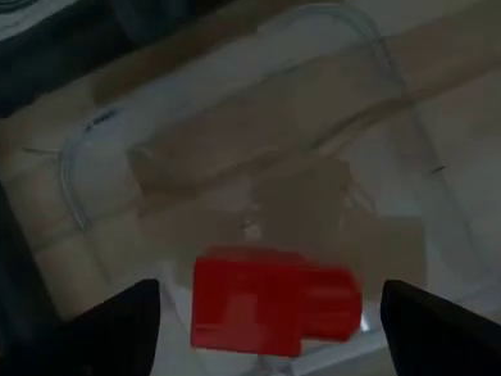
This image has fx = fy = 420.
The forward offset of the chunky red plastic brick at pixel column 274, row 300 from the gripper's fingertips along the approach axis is 3 cm.
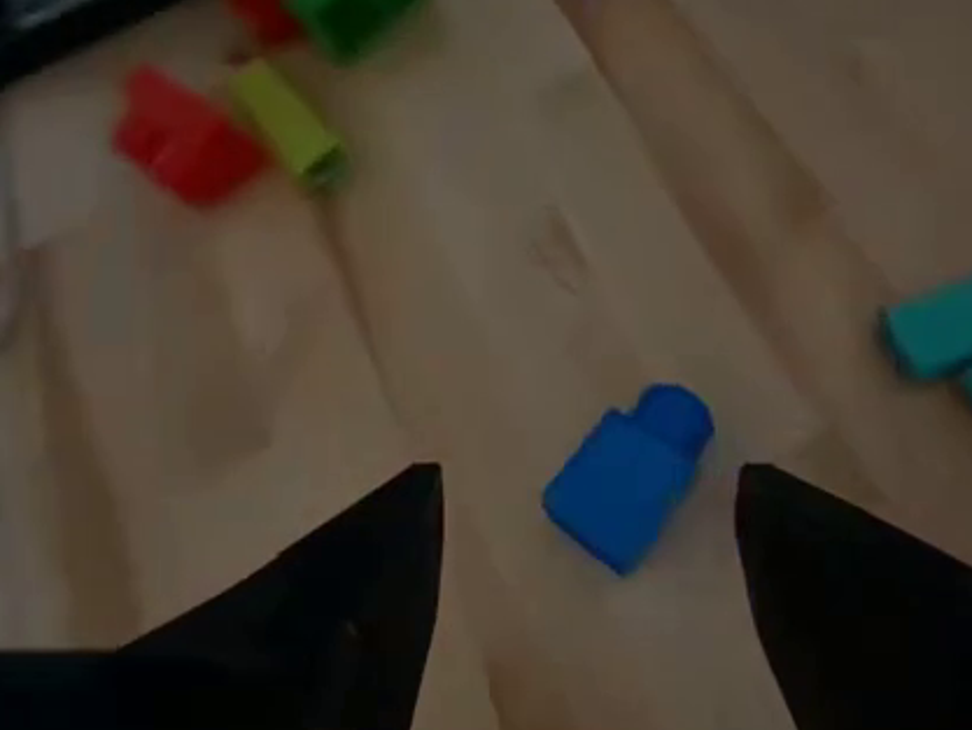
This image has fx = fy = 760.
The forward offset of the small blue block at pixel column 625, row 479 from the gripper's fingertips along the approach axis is 11 cm.
